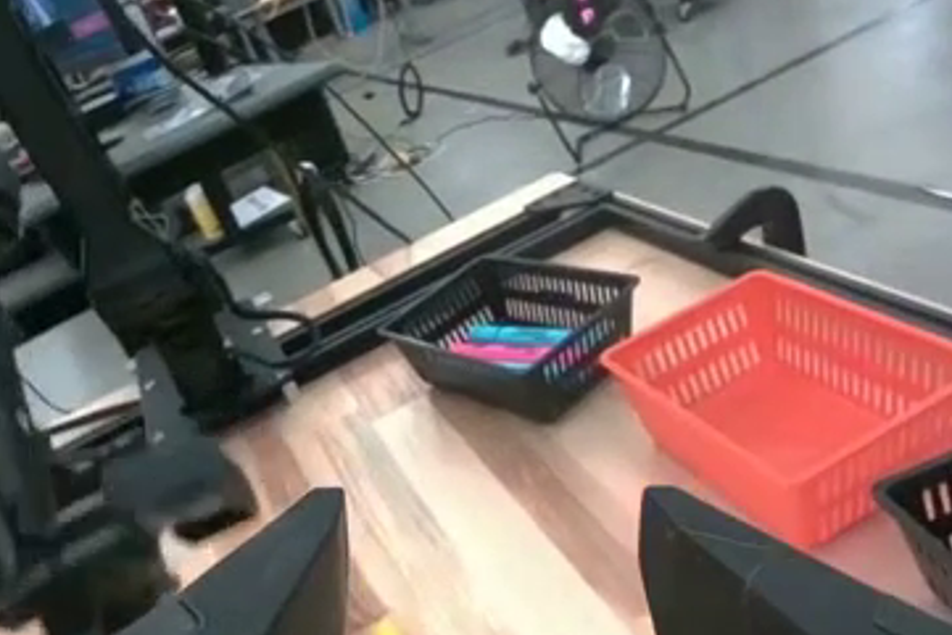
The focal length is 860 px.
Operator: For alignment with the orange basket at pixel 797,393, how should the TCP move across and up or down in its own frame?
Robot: Right 0.198 m, down 0.121 m.
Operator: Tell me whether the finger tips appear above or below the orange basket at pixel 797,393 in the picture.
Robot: Below.
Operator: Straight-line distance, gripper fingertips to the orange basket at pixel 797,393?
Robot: Roughly 0.406 m.
